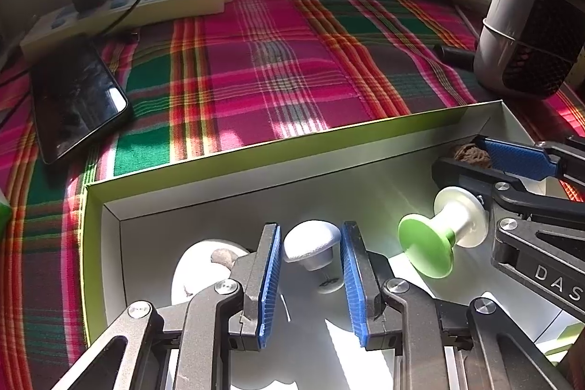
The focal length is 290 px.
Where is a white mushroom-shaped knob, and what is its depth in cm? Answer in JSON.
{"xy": [312, 244], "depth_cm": 10.8}
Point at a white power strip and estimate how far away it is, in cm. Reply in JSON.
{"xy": [177, 4], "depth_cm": 22.9}
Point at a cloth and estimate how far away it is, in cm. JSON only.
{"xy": [286, 49], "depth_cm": 22.0}
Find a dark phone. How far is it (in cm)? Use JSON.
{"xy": [75, 100], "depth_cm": 15.7}
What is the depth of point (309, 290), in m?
0.118
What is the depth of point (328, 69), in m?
0.210
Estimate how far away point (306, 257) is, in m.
0.107
